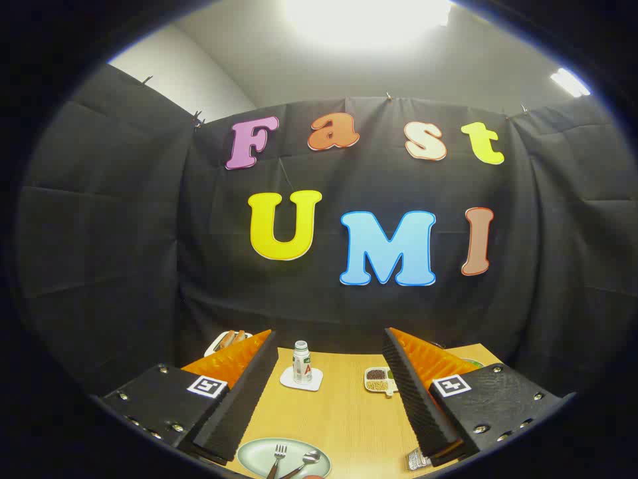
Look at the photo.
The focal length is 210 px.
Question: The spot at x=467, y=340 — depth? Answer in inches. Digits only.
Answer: 26.3

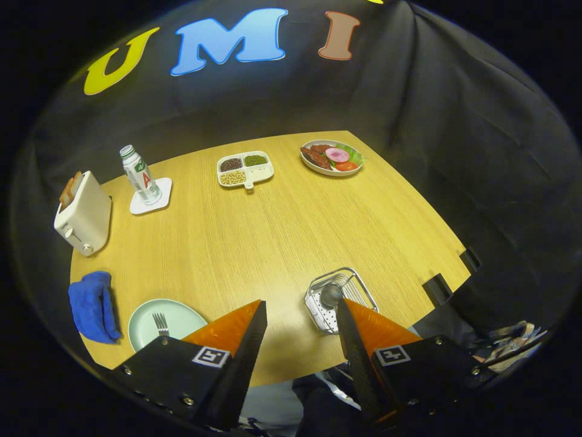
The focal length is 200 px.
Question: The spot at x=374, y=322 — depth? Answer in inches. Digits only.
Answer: 3.8

